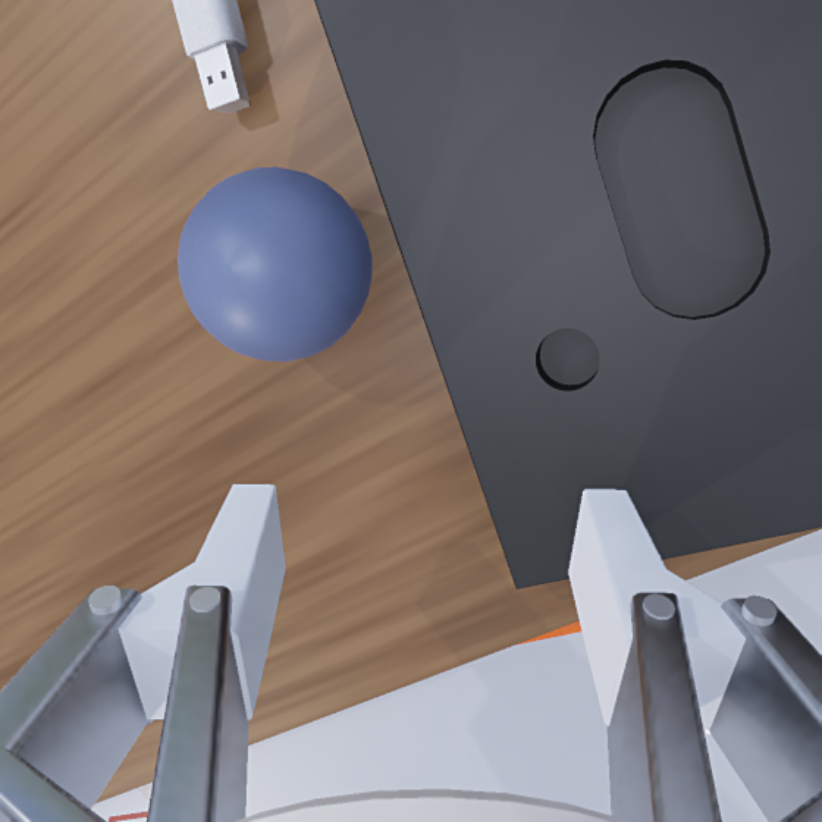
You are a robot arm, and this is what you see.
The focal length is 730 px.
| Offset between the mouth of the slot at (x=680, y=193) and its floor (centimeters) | 0.6 cm |
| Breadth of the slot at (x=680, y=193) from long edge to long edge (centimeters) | 2.4 cm |
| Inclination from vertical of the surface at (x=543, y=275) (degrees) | 90° |
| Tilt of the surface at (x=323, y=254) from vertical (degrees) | 37° |
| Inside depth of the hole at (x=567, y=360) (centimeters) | 0.7 cm |
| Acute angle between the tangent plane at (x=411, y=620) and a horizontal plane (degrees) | 0° |
